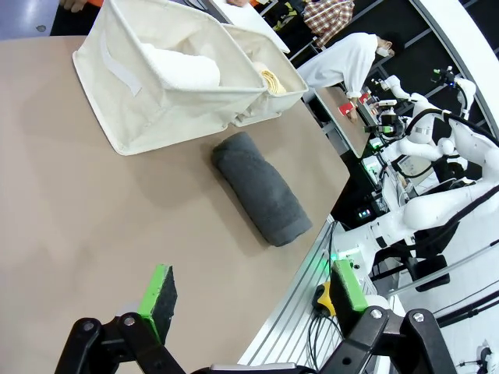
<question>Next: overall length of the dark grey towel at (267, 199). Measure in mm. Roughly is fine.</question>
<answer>About 205 mm, I think.</answer>
